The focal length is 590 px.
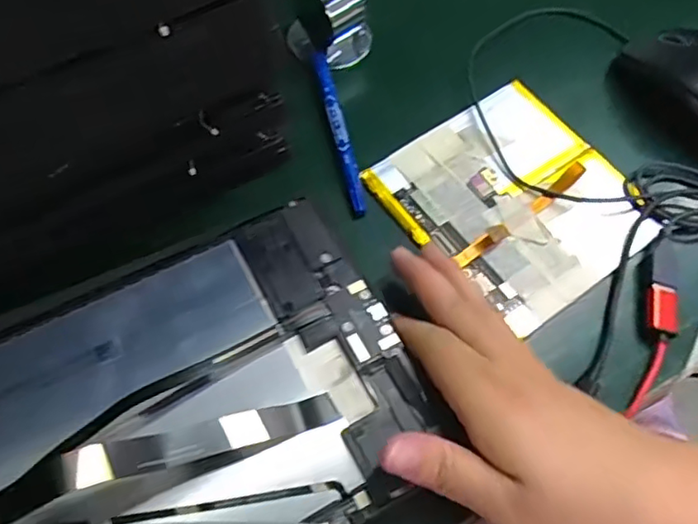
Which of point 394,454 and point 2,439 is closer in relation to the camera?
point 394,454

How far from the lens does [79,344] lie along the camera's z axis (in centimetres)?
26.9

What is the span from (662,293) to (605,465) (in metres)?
0.128

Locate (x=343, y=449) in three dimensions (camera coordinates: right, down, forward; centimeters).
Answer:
(-0.2, 8.0, 25.4)

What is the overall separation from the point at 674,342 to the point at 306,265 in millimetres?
193

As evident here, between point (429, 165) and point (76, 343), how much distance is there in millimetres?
208

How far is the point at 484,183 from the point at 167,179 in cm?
19.4

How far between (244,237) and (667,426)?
0.389 metres

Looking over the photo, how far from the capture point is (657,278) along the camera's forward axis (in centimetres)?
31.0

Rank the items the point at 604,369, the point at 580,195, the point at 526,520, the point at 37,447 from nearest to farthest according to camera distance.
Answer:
the point at 526,520
the point at 37,447
the point at 604,369
the point at 580,195

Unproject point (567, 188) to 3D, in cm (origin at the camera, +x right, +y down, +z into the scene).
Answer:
(12.7, -4.3, 33.8)

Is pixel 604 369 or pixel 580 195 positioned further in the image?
pixel 580 195

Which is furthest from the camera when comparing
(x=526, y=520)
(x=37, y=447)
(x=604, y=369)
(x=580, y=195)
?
(x=580, y=195)

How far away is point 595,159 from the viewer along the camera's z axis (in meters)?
0.347

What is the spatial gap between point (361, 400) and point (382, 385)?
0.038ft

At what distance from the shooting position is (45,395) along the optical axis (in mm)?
261

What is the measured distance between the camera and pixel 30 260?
1.119 ft

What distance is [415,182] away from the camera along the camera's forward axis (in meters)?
0.337

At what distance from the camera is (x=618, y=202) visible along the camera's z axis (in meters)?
0.335

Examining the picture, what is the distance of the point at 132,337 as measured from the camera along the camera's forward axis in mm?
272

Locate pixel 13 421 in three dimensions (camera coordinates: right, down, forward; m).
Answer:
(-0.143, 0.068, 0.255)

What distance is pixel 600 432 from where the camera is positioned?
0.227 m

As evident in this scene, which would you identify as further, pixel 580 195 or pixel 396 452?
pixel 580 195
